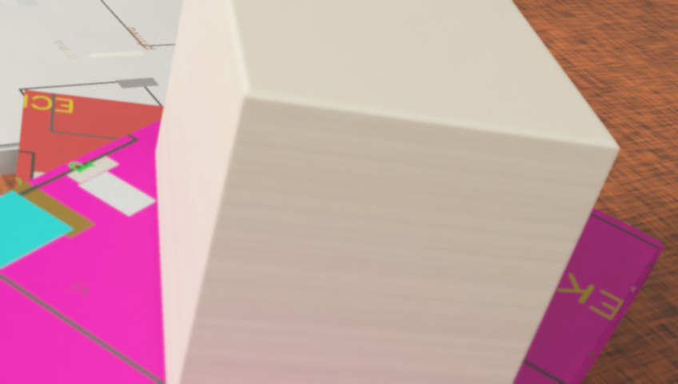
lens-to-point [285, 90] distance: 147 millimeters.
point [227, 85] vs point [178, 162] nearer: Point [227, 85].
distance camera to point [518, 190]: 162 millimeters.
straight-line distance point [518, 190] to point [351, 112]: 32 millimeters.
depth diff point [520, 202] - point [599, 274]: -93 millimeters.
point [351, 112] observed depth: 149 millimeters.
